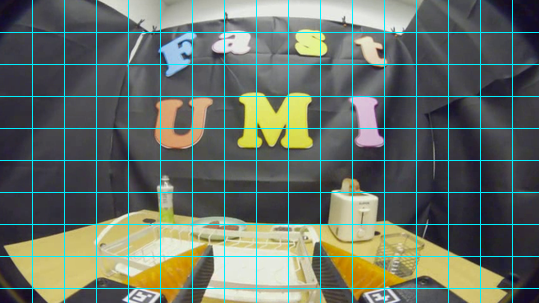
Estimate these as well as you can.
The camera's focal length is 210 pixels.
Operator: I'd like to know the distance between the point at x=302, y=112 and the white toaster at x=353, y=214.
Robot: 60.5 cm
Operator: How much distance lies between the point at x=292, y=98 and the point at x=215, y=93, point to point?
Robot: 38.6 cm
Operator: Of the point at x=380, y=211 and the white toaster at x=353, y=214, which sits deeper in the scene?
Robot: The point at x=380, y=211
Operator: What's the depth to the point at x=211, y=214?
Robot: 87.7 cm
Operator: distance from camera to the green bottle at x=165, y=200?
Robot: 61.5 cm
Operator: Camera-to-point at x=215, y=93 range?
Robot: 98.0 cm
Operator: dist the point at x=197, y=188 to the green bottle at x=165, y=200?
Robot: 28.1 cm
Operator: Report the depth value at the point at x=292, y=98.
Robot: 98.6 cm
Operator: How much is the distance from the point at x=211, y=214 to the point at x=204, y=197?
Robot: 9.5 cm
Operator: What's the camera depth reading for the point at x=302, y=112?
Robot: 97.2 cm
